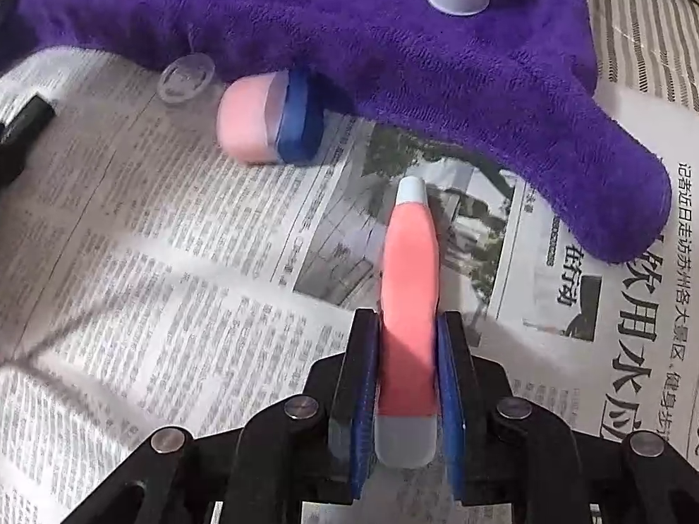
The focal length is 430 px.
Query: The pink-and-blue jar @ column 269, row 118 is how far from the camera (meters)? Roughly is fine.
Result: The camera is 0.14 meters from the pink-and-blue jar @ column 269, row 118.
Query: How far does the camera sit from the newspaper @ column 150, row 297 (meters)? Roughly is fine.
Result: 0.13 meters.
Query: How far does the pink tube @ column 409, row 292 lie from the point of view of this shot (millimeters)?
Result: 121 millimeters or so.
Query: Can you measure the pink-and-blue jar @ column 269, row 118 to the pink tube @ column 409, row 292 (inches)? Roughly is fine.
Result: Best guess: 3 inches.
